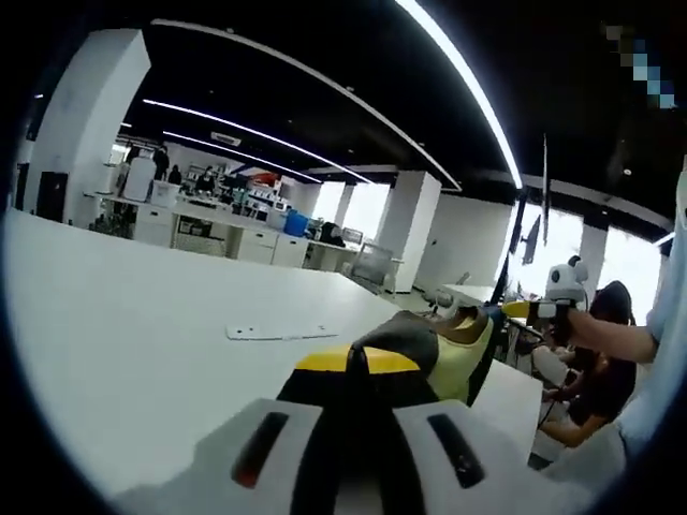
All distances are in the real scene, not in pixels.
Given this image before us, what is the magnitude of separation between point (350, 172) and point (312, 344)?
5.315 m

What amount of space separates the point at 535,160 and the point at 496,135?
44.67 inches

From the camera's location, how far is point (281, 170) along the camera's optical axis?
533.2 centimetres

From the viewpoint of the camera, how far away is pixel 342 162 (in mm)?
5298

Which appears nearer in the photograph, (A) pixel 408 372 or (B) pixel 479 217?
(A) pixel 408 372

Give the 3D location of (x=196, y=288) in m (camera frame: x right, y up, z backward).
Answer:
(-0.462, -0.106, -0.545)

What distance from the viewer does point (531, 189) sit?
3.318 m

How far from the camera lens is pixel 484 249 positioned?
4238mm

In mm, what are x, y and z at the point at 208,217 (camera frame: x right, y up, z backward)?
(-1543, 370, -2033)

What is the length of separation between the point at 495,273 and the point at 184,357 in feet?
16.151

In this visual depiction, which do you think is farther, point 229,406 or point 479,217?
point 479,217

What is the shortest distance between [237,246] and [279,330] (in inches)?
81.53

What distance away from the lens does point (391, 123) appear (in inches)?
114.49

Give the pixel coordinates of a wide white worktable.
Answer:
(129, 322)

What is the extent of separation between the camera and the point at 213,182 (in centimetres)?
496.7

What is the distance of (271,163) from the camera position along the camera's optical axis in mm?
5240

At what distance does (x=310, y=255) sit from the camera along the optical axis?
3.075m

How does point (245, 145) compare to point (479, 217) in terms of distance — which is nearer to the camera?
point (479, 217)
